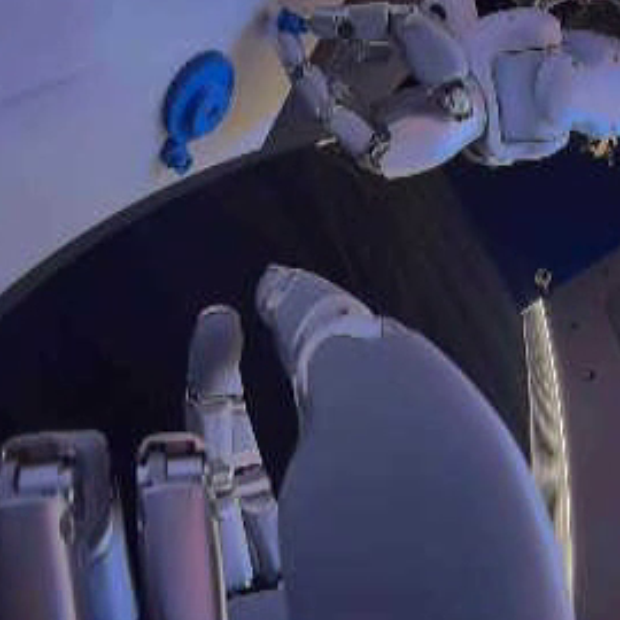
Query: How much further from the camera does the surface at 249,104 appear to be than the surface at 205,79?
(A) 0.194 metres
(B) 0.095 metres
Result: B
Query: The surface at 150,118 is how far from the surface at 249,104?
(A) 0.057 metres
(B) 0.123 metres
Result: B
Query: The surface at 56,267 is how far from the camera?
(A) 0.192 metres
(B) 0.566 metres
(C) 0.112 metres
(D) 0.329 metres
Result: A
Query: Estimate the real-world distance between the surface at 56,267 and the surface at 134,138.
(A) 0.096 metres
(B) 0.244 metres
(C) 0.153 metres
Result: A
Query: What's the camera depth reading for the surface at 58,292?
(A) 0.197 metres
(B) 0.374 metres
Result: A
